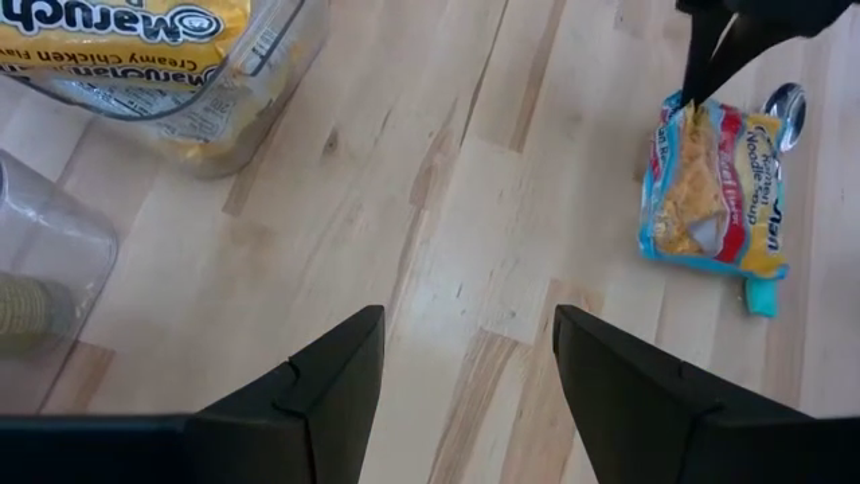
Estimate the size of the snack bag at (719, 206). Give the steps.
Physical size ≈ 11.7 cm
Edge pixels: (707, 270), (738, 110)
Size in the image = sqrt((738 - 707)^2 + (270 - 110)^2) = 163 px
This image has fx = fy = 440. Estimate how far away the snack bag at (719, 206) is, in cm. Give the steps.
Depth = focal length * physical size / size in the image = 440 * 11.7 / 163 = 31.6 cm
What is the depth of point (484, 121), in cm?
31.4
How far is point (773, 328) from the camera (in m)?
0.326
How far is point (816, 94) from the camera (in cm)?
37.8
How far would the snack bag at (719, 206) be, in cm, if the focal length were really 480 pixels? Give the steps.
Depth = focal length * physical size / size in the image = 480 * 11.7 / 163 = 34.5 cm
